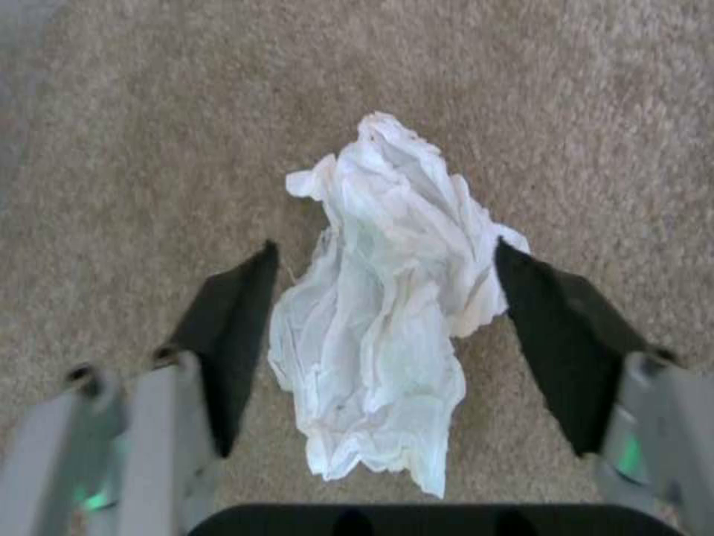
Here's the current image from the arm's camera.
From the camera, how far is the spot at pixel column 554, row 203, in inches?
About 5.6 inches
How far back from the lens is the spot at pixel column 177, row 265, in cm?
About 18.4 centimeters
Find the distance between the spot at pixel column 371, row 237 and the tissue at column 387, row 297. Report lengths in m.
About 0.019 meters
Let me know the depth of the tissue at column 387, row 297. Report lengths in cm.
About 13.4 centimeters
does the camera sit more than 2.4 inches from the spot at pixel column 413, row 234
Yes
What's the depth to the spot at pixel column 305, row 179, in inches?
About 6.4 inches
